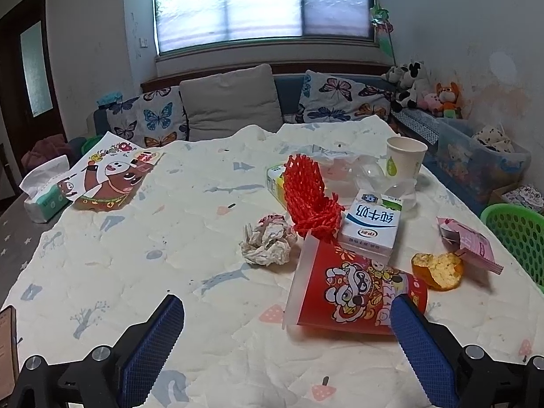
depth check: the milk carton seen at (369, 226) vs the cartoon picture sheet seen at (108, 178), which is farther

cartoon picture sheet

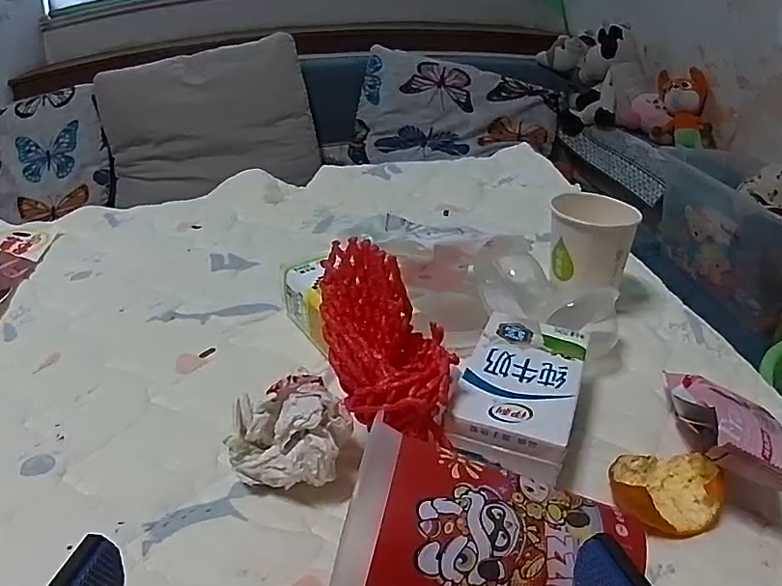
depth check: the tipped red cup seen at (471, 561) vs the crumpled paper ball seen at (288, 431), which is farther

crumpled paper ball

